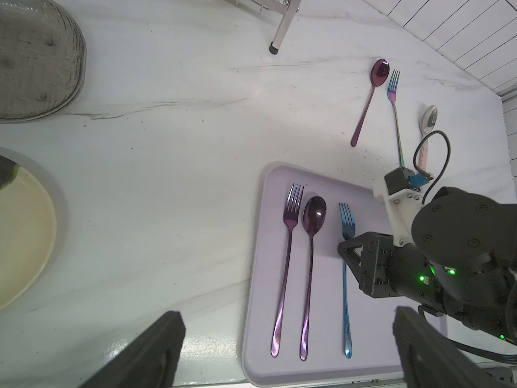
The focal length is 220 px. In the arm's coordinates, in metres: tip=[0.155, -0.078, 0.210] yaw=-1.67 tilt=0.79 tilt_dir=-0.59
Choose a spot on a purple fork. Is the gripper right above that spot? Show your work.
Purple fork: pixel (289, 215)
Where the gripper would land: (208, 268)
Error right in the picture ≈ 0.110 m
Error up in the picture ≈ 0.065 m
Picture right, in the arm's axes = (cos(yaw), sin(yaw)) = (cos(-1.67), sin(-1.67)) = (-0.099, -0.995)
Picture up, in the arm's axes = (-sin(yaw), cos(yaw)) = (0.995, -0.099)
Move = error right · picture right + error up · picture up = 0.110 · (-0.099, -0.995) + 0.065 · (0.995, -0.099) = (0.054, -0.116) m
New position = tip + move = (0.155, -0.078) + (0.054, -0.116) = (0.209, -0.194) m
Distance to move = √(0.054² + (-0.116)²) = 0.128 m
Lined up (within 0.02 m)? 0.128 ≥ 0.02, so no
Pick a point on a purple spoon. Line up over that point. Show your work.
Purple spoon: pixel (313, 215)
Where the gripper would land: (208, 268)
Error right in the picture ≈ 0.141 m
Error up in the picture ≈ 0.065 m
Picture right, in the arm's axes = (cos(yaw), sin(yaw)) = (cos(-1.67), sin(-1.67)) = (-0.099, -0.995)
Picture up, in the arm's axes = (-sin(yaw), cos(yaw)) = (0.995, -0.099)
Move = error right · picture right + error up · picture up = 0.141 · (-0.099, -0.995) + 0.065 · (0.995, -0.099) = (0.051, -0.147) m
New position = tip + move = (0.155, -0.078) + (0.051, -0.147) = (0.206, -0.225) m
Distance to move = √(0.051² + (-0.147)²) = 0.156 m
Lined up to begin with (within 0.02 m)? 0.156 ≥ 0.02, so no
